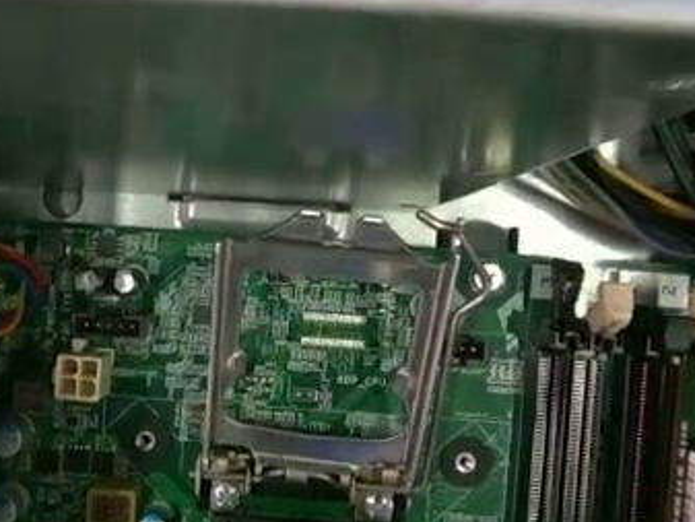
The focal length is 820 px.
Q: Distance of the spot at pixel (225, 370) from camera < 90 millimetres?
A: No.
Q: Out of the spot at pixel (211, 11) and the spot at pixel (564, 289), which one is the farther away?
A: The spot at pixel (564, 289), by depth.
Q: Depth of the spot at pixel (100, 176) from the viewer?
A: I'd say 161 millimetres.
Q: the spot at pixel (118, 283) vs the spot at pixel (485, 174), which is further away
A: The spot at pixel (118, 283) is the more distant one.
